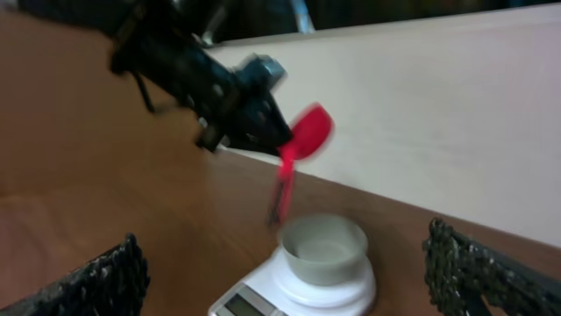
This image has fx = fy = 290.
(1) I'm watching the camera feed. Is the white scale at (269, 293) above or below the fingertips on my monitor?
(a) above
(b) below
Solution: b
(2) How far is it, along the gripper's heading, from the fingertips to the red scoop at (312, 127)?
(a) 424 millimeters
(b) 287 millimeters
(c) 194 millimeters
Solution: c
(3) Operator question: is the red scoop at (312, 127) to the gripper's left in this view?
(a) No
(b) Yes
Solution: a
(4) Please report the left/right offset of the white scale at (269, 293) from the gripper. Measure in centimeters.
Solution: left: 1.3 centimeters
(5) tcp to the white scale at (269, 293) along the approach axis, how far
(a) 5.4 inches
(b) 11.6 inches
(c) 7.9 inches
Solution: c
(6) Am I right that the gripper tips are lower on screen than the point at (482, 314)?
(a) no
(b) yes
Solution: a
